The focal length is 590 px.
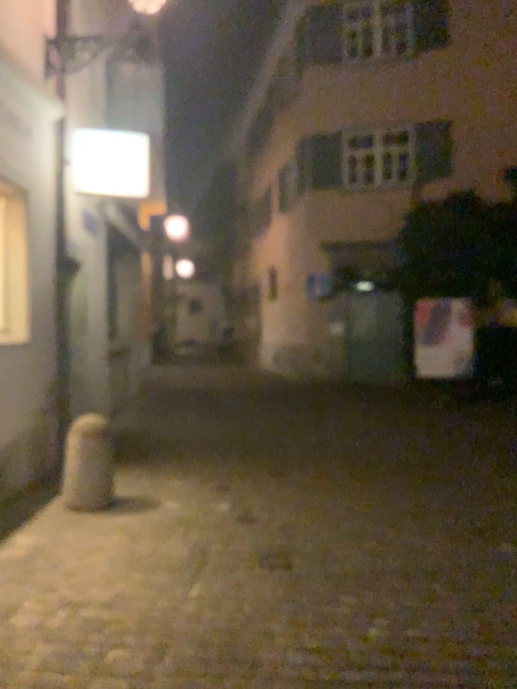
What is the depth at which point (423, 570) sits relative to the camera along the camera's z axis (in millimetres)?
3615

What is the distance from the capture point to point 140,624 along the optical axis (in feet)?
9.33

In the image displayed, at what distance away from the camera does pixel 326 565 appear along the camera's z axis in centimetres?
362

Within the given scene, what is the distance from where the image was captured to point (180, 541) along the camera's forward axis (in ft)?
12.8

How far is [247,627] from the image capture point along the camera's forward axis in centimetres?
285

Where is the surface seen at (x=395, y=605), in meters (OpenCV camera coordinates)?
(0.74, 1.43, 3.15)

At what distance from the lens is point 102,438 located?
4582 mm

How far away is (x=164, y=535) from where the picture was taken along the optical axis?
398 cm

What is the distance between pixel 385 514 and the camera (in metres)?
4.64

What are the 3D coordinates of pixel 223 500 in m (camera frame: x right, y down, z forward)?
(-0.28, 1.33, 4.81)

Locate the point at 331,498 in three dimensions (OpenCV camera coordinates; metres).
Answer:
(0.62, 1.36, 4.99)

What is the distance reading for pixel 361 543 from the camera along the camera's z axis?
4.00m

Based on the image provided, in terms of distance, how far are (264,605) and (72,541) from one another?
1.43 m

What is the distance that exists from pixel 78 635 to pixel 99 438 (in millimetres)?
1960
